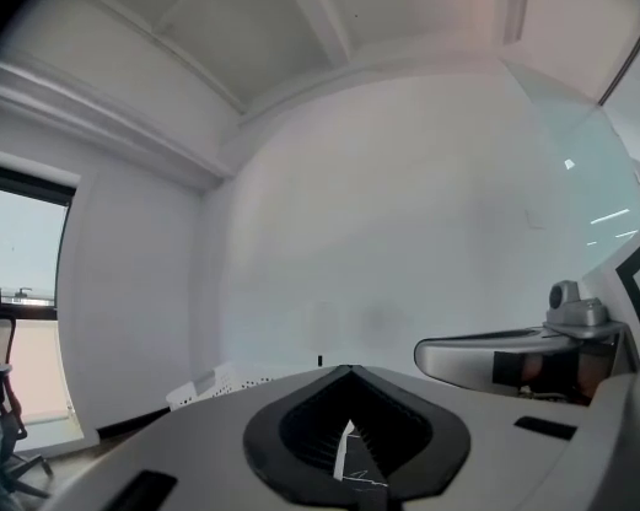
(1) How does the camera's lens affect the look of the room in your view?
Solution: The wide-angle lens makes the room look distorted, with straight edges appearing bent.
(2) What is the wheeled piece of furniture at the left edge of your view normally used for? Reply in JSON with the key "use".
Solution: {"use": "sitting on"}
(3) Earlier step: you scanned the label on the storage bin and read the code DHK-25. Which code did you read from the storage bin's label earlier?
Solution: The code read from the storage bin's label was DHK-25.
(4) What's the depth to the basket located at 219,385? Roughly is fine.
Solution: ~404 millimetres.
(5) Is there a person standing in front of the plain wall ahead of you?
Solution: No, nobody is standing in front of the wall.
